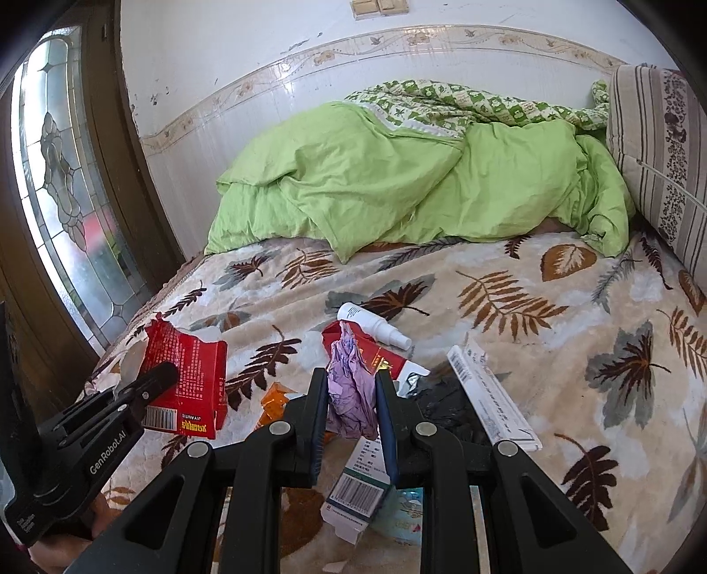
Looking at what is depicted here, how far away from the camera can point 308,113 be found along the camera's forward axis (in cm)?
56.9

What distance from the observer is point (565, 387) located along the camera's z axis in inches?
7.45

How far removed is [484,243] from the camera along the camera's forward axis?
1.523ft

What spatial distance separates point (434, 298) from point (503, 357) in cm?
13.6

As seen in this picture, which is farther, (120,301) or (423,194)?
(120,301)

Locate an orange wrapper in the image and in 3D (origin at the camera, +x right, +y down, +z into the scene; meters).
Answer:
(276,399), at (-0.059, 0.078, 0.207)

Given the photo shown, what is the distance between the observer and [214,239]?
695 mm

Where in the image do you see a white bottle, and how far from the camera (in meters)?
(373, 325), 0.309 meters

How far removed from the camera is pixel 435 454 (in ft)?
0.216

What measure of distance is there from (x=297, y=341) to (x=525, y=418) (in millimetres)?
275

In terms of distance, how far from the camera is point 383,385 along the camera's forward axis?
104 millimetres

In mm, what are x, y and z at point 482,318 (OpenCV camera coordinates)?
(164, 17, 305)

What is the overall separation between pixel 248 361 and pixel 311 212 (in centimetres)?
31.4

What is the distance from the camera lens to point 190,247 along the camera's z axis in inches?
42.18

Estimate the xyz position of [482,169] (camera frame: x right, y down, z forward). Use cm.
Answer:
(27.2, -27.6, 45.4)

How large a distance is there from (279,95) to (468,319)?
2.905 ft

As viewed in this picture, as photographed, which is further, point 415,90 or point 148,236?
point 148,236

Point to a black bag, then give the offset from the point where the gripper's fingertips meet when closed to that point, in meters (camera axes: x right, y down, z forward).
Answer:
[446,408], offset (0.073, 0.043, 0.058)

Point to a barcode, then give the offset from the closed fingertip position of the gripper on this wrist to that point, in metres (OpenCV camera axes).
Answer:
[358, 485], offset (0.005, 0.082, 0.020)

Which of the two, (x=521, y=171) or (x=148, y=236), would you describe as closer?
(x=521, y=171)

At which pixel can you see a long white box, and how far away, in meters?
[490, 394], 0.183 meters

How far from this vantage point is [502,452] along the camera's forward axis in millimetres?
62

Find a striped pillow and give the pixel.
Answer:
[658, 150]
